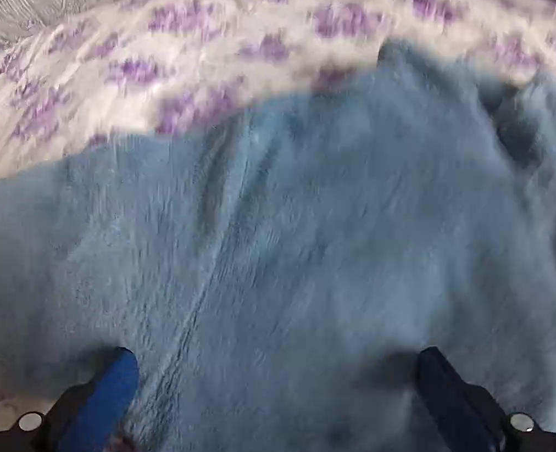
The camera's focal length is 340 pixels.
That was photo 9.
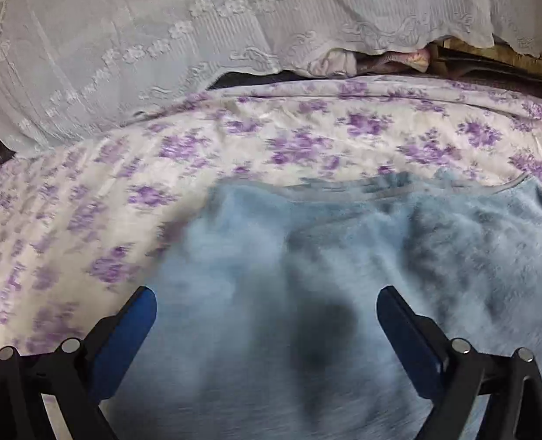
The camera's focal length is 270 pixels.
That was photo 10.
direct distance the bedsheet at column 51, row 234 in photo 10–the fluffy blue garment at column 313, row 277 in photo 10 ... 13.5 inches
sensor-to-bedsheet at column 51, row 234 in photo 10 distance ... 10.7 inches
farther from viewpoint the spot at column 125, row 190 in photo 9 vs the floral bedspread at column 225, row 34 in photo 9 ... the floral bedspread at column 225, row 34 in photo 9
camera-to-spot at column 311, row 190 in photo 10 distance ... 8.0 inches
